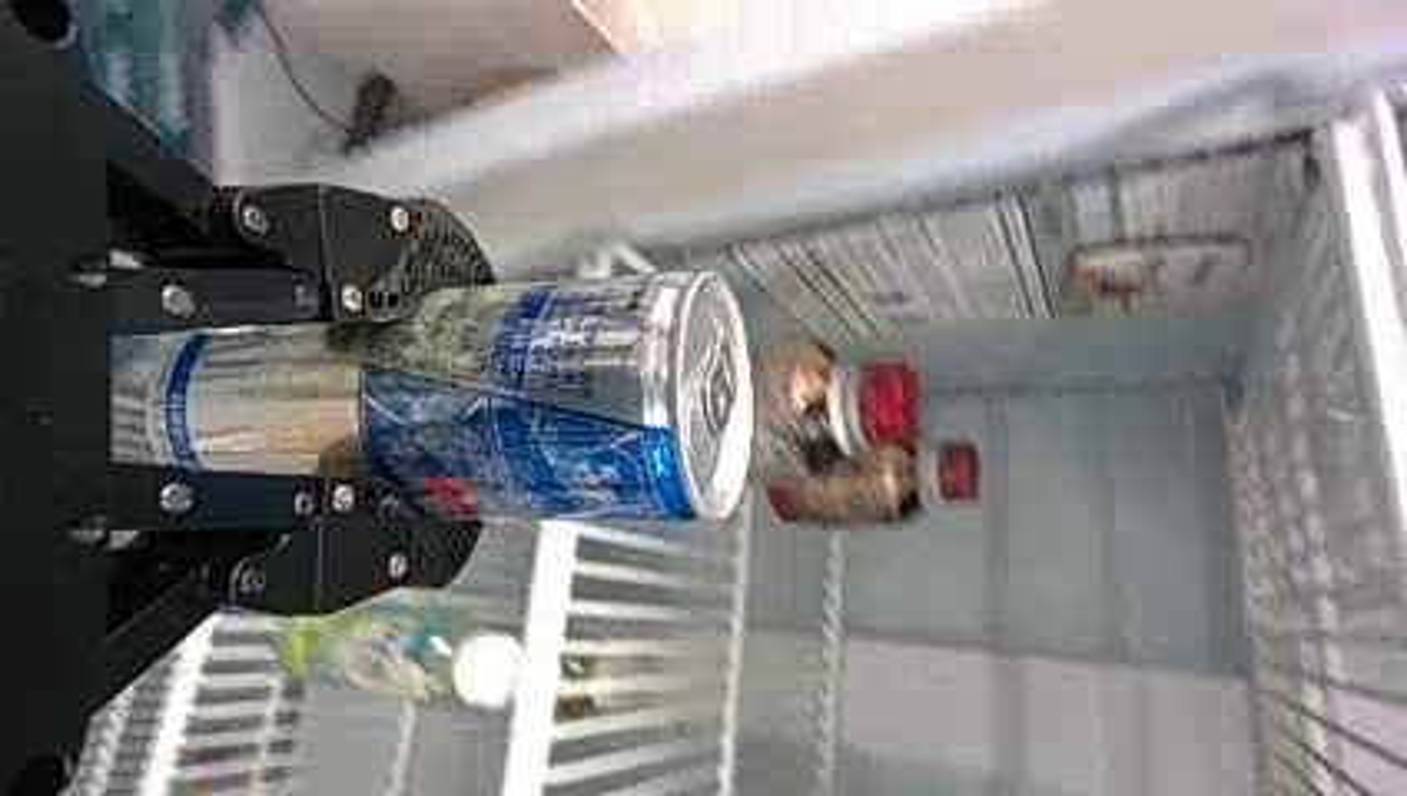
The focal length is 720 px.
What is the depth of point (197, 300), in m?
0.11
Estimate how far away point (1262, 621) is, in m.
0.43
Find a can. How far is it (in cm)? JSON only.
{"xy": [549, 399], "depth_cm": 13.4}
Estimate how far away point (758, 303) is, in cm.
42.9
